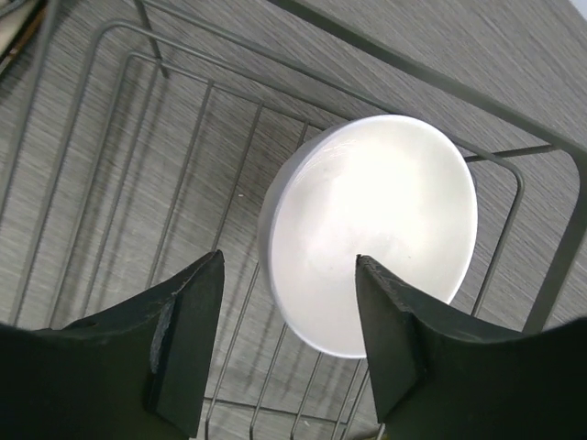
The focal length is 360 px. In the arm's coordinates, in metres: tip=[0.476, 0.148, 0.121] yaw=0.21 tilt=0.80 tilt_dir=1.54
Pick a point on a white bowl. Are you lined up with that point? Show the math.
White bowl: at (380, 188)
Where the gripper would land if lowered straight down: (286, 261)
Offset right in the image ≈ 0.045 m
Offset up in the image ≈ 0.030 m
Image right, in the arm's axes = (cos(yaw), sin(yaw)) = (cos(0.21), sin(0.21)) = (0.978, 0.208)
Image up, in the arm's axes = (-sin(yaw), cos(yaw)) = (-0.208, 0.978)
Move = offset right × image right + offset up × image up = 0.045 × (0.978, 0.208) + 0.030 × (-0.208, 0.978) = (0.038, 0.039) m
New position = tip + move = (0.476, 0.148) + (0.038, 0.039) = (0.514, 0.187) m
Distance to move = √(0.038² + 0.039²) = 0.054 m
Lined up (within 0.02 m)? 0.054 ≥ 0.02, so no
